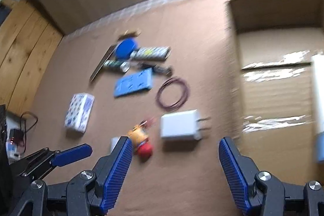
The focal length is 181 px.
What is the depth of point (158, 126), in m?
0.267
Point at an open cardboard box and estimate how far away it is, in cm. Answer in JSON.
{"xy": [237, 77], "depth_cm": 19.2}
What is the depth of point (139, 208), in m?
0.218
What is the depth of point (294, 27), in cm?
23.4
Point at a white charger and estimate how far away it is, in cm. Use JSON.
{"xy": [181, 129], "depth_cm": 22.5}
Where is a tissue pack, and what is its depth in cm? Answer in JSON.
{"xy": [79, 113], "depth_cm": 31.7}
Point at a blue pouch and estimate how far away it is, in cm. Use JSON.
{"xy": [133, 82], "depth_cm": 31.9}
